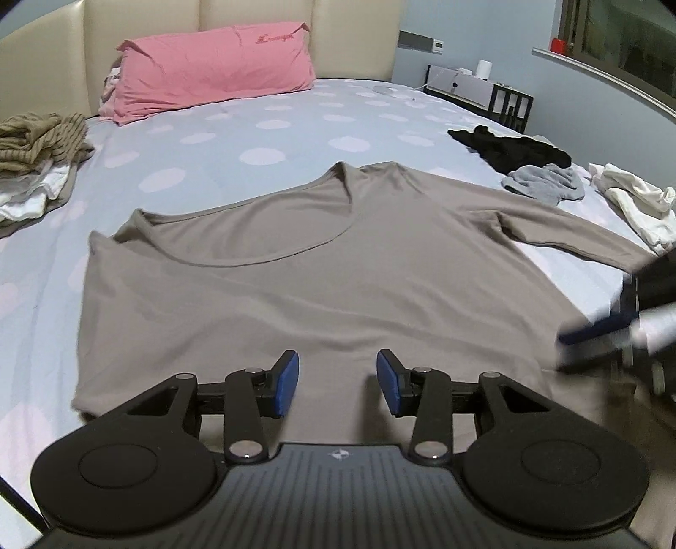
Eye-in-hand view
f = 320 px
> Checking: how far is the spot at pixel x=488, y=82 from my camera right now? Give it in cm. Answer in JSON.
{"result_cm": 117.1}
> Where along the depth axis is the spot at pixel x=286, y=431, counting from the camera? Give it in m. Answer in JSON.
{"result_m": 0.148}
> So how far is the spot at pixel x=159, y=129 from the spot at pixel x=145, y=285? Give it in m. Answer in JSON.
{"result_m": 0.557}
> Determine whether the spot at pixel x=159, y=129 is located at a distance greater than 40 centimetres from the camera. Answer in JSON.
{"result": true}
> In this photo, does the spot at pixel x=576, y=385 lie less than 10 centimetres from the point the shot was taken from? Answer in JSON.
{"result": false}
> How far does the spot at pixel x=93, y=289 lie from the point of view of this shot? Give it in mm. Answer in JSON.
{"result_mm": 190}
